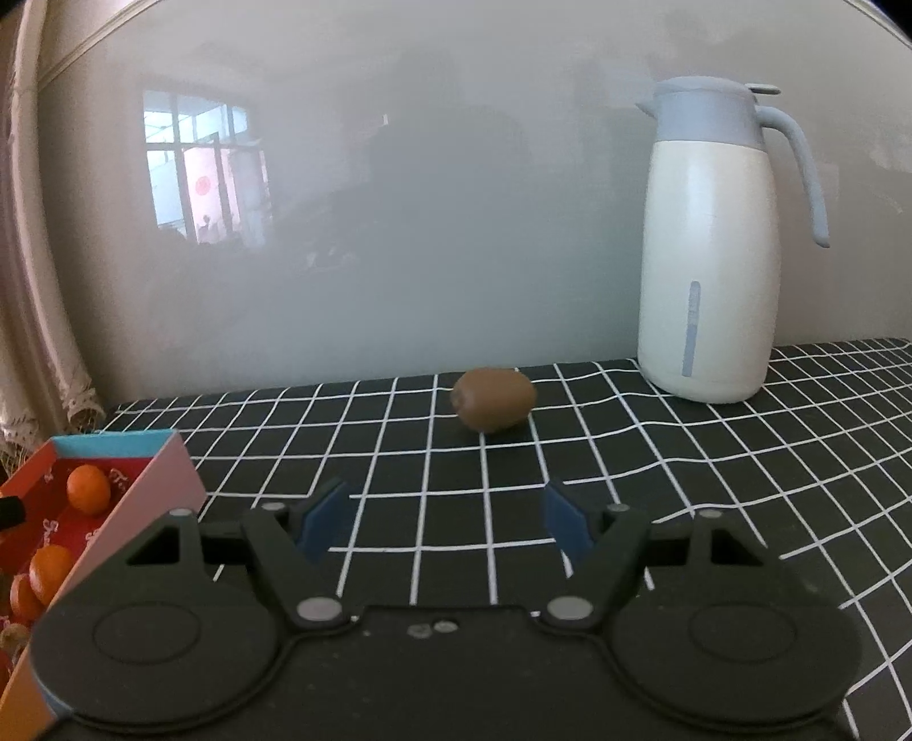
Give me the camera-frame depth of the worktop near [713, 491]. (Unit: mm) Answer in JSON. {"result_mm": 221}
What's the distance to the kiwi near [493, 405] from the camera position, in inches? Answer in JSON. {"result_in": 11.6}
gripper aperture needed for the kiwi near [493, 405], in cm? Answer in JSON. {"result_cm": 6.1}
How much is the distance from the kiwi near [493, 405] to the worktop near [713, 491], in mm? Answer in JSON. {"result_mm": 160}
